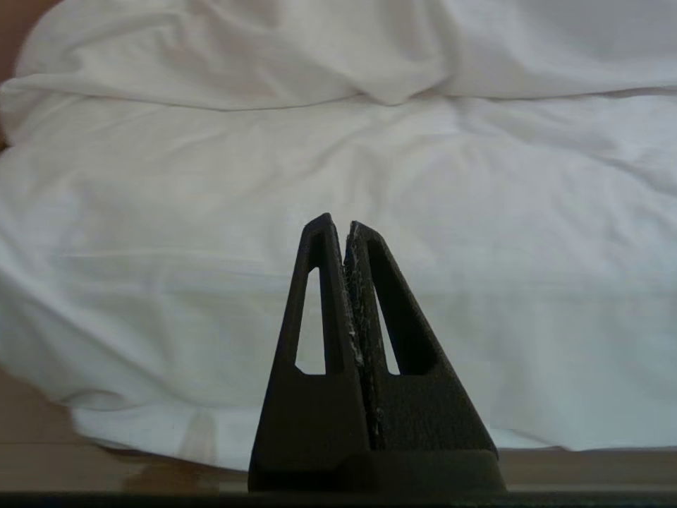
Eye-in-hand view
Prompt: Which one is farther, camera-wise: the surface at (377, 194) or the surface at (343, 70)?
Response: surface at (343, 70)

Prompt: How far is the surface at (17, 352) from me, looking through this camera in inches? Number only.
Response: 17.7

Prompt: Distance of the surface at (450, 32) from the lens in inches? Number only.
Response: 20.4

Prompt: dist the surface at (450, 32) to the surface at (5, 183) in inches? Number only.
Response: 19.3

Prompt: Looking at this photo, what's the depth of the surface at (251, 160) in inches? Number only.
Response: 17.8

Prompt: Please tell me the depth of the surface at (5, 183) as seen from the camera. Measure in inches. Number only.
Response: 16.8

